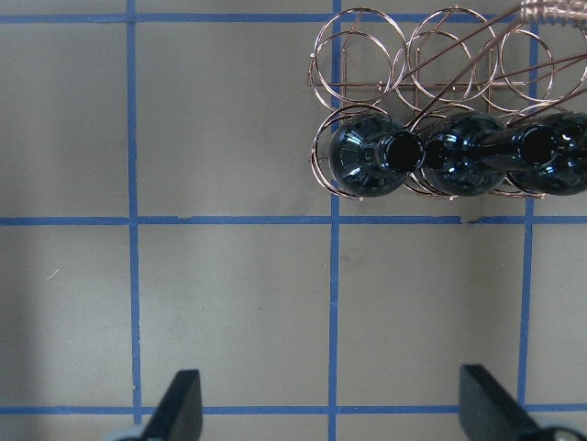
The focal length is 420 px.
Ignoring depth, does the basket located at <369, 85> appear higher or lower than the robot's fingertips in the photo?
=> Higher
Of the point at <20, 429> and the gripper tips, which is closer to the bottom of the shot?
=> The point at <20, 429>
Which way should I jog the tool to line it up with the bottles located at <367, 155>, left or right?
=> Right
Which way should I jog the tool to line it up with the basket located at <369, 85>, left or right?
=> Right
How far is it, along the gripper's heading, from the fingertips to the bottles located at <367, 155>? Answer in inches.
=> Approx. 6.2 inches
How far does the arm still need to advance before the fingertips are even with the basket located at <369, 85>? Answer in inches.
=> Approx. 14.3 inches
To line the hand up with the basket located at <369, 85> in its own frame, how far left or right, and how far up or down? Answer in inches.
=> 2.9 inches right; 7.3 inches up
